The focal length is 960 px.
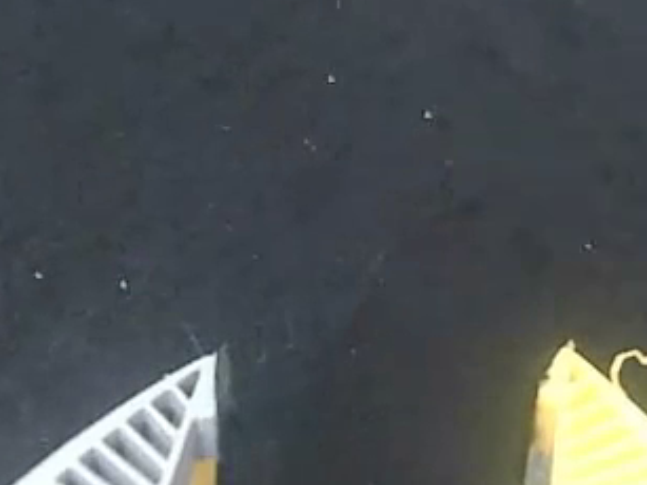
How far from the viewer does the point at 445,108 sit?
0.220 metres

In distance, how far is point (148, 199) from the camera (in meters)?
0.194

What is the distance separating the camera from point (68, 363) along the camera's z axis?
17.4 centimetres

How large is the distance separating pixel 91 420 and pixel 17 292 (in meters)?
0.029

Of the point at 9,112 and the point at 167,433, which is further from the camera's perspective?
the point at 9,112

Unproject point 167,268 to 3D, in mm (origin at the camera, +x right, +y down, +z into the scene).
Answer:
(-30, 5, 187)

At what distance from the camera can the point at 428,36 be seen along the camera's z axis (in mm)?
231

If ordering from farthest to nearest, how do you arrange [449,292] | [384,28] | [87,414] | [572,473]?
[384,28], [449,292], [87,414], [572,473]

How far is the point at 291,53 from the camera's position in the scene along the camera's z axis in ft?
0.724

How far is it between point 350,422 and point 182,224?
5.2 cm

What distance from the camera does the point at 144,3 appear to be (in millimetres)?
221

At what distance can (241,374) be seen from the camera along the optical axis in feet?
0.586

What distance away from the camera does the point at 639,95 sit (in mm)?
232

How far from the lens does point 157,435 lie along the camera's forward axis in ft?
0.345

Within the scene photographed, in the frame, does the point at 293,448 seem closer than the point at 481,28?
Yes

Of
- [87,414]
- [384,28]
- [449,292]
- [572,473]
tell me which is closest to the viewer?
[572,473]

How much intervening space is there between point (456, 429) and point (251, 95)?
3.36 inches

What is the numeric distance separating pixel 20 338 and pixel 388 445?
70mm

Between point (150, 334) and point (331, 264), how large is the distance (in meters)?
0.039

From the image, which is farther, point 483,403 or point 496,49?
point 496,49

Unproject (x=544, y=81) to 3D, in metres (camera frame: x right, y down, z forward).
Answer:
(0.053, -0.039, 0.230)

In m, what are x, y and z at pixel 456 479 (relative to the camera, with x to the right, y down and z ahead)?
(0.024, 0.044, 0.176)

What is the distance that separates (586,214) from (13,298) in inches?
4.78
